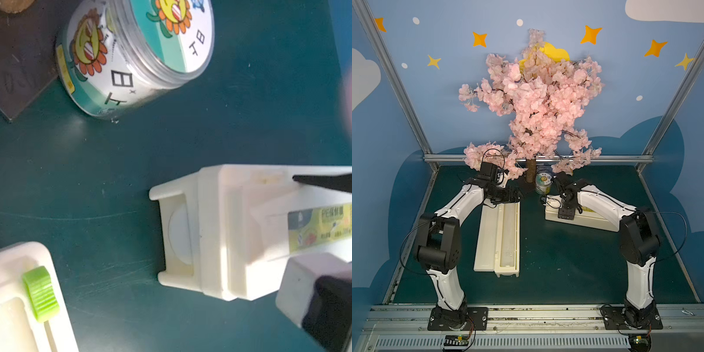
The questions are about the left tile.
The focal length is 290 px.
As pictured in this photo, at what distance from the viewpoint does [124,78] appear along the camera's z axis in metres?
0.19

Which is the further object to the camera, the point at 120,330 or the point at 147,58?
the point at 120,330

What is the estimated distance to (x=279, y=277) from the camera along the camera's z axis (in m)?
0.23

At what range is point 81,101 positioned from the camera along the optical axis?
0.719ft

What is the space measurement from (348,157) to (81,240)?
1.749ft

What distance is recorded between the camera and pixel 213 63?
36.4cm

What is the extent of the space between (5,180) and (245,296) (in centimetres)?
17.9

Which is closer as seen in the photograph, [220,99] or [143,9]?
[143,9]

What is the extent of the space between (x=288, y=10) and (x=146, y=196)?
382 mm

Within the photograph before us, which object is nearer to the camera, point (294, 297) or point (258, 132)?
point (294, 297)

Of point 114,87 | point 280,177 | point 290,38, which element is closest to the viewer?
point 114,87

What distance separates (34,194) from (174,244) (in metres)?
0.12

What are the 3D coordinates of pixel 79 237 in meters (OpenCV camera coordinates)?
(-0.075, 0.045, 0.215)

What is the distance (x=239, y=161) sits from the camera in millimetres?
376

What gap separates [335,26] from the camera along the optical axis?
24.62 inches

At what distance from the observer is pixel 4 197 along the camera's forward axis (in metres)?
0.18

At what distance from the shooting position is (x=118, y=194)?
0.810ft

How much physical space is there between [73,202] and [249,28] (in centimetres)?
32.9

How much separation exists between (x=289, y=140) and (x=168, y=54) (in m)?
0.32

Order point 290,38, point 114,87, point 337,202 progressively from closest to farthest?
point 114,87
point 337,202
point 290,38

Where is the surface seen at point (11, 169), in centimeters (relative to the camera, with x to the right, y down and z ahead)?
(-11.4, -0.5, 18.6)

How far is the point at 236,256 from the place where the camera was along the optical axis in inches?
8.24

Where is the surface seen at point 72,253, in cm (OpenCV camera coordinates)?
(-7.9, 5.5, 20.8)
